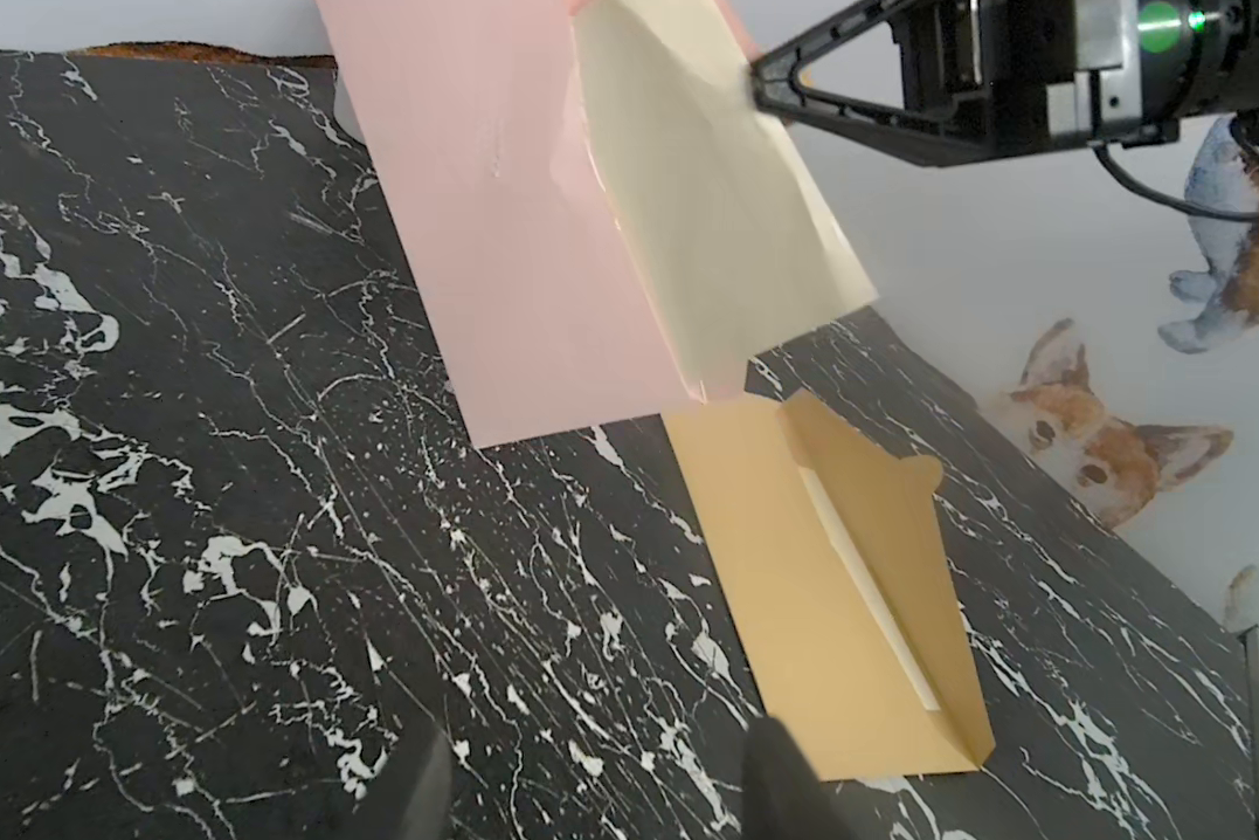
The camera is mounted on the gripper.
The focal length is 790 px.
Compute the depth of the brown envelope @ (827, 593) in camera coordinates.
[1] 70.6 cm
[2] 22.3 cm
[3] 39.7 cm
3
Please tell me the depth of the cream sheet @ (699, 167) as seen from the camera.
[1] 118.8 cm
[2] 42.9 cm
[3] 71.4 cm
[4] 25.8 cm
4
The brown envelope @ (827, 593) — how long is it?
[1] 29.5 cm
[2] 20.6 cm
2
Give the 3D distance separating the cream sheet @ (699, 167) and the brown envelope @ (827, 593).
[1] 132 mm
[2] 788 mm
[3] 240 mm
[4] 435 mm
3
